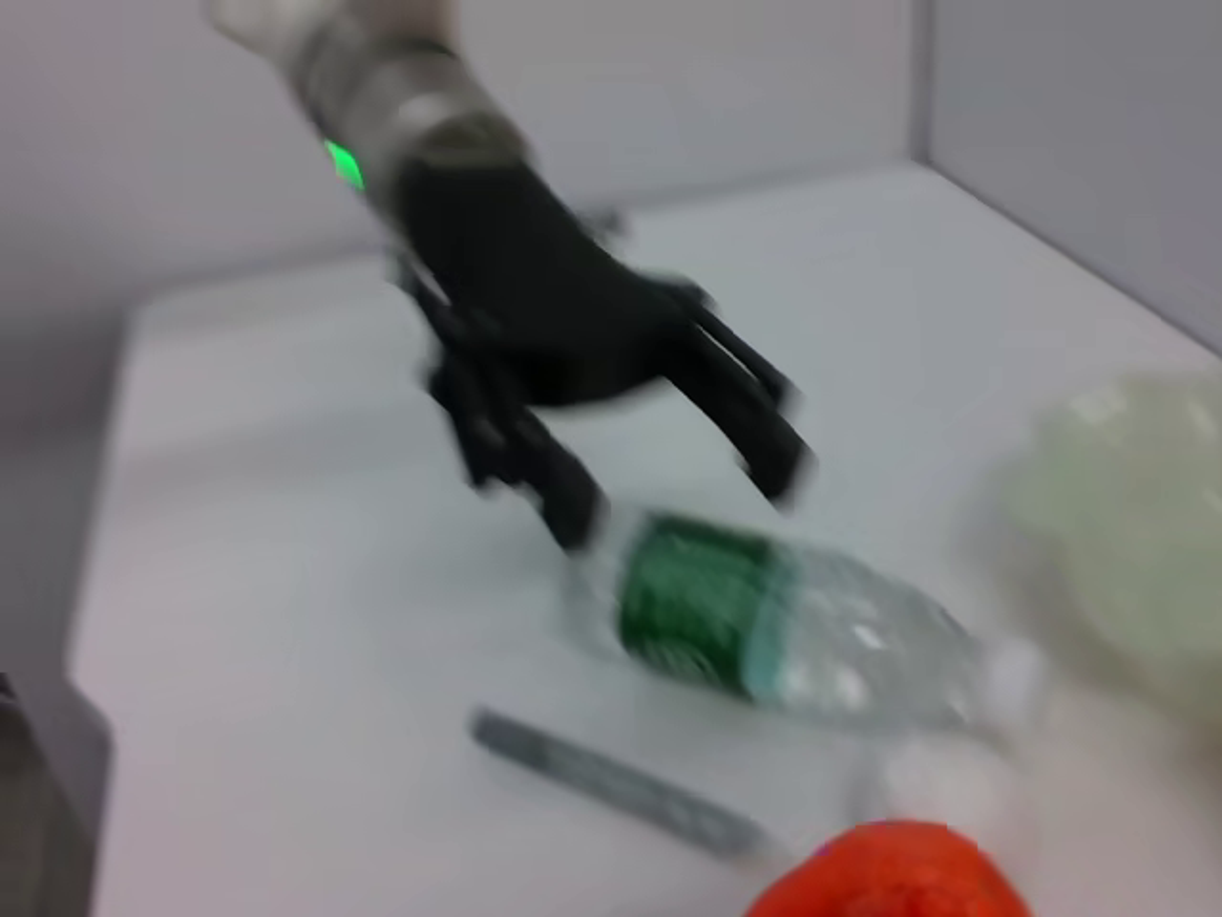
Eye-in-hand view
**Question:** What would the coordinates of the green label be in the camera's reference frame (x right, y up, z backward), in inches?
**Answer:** [1.1, -1.7, -16.8]

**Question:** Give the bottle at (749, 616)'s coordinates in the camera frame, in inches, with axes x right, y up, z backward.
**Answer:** [1.8, -2.2, -16.4]

